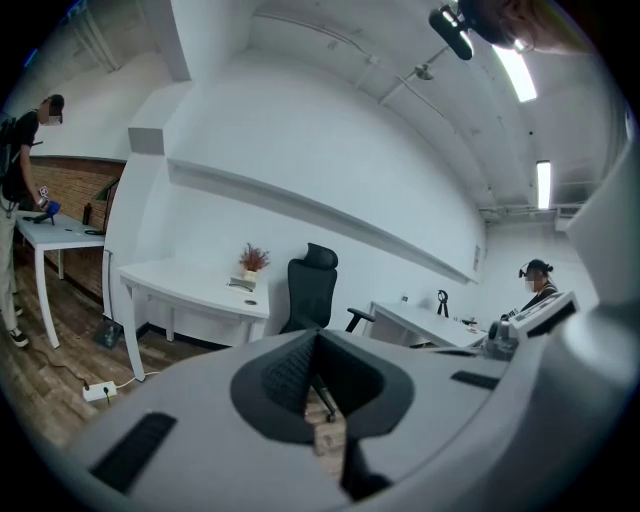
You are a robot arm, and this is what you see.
The depth of the spot at pixel x=263, y=316 is 63.2 centimeters.
Comparing the spot at pixel x=304, y=122 and the spot at pixel x=442, y=291, the more distant object is the spot at pixel x=442, y=291.
The spot at pixel x=437, y=173 has a depth from the camera of 172.1 centimeters.
In this image, the depth of the spot at pixel x=203, y=149 is roughly 78.5 centimeters.
The spot at pixel x=351, y=273 has a depth from the camera of 146.0 centimeters.
The distance between the lens and the spot at pixel x=336, y=205 is 117.4 centimeters.
